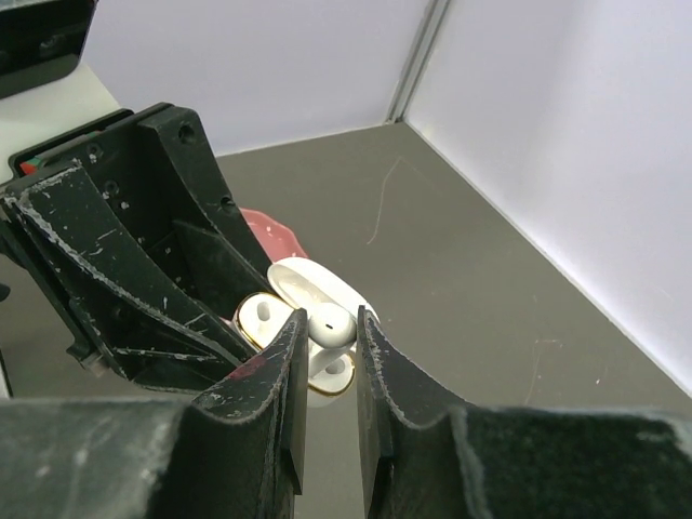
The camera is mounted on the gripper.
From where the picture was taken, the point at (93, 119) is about 6.3 inches away.
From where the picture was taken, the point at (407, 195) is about 27.7 inches away.
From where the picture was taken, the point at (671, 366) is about 24.0 inches away.
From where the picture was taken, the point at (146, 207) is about 6.9 inches away.
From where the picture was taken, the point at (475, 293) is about 23.7 inches away.
